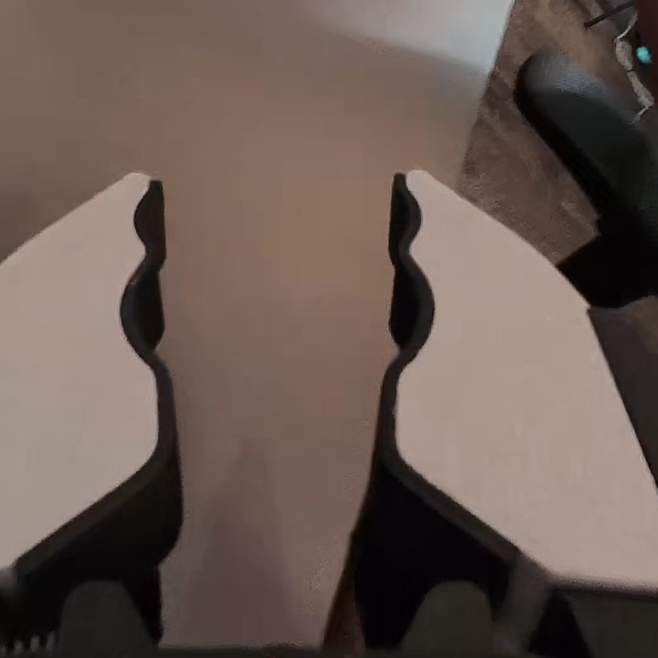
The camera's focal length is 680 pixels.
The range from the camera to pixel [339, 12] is 29.1 centimetres.
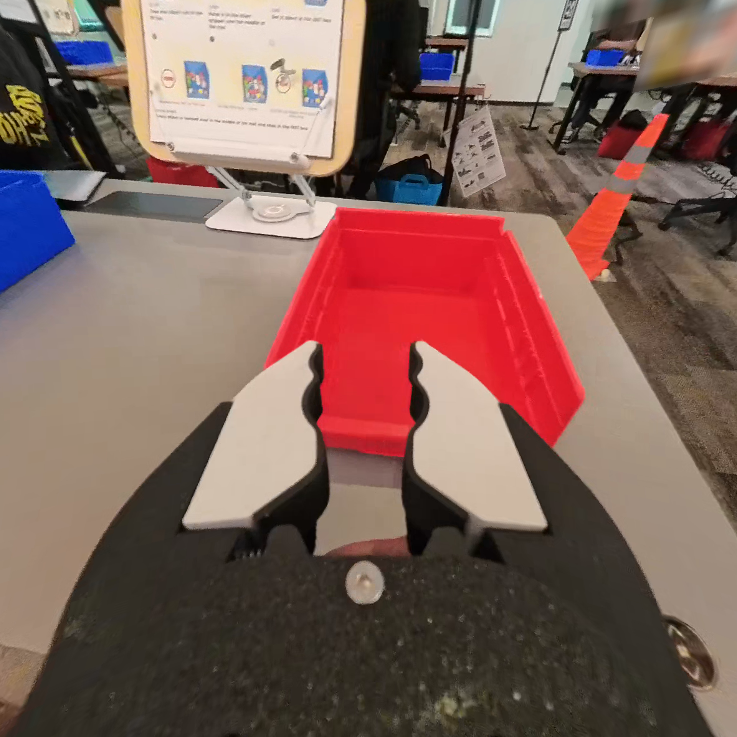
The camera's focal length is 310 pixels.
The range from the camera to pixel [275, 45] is 41.8 centimetres.
